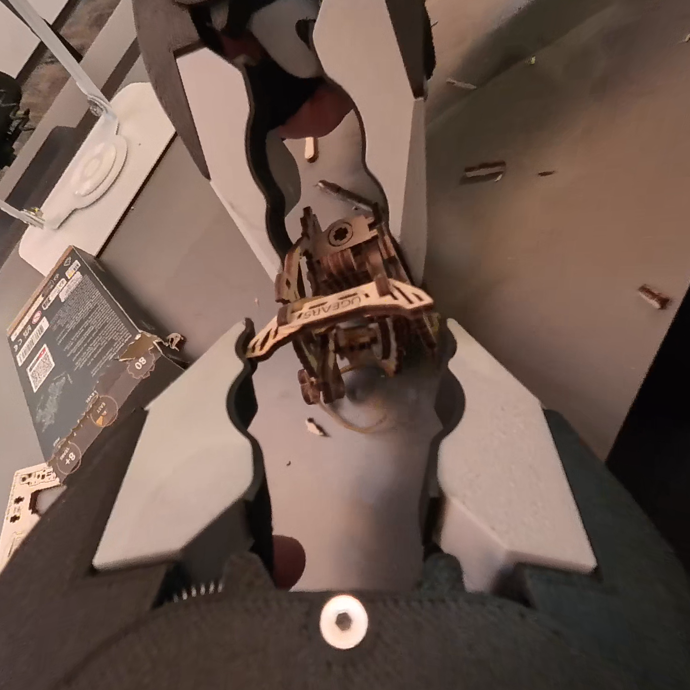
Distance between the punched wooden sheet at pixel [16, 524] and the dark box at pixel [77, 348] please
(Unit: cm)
12.8 cm
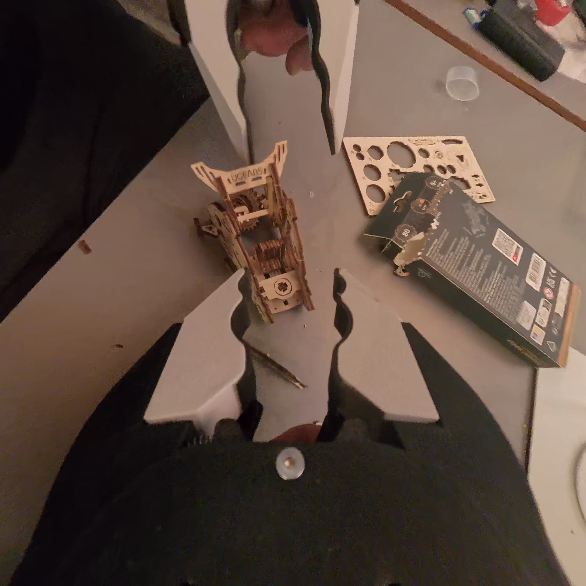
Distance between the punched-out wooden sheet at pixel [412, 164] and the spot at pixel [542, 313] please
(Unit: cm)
18.9 cm
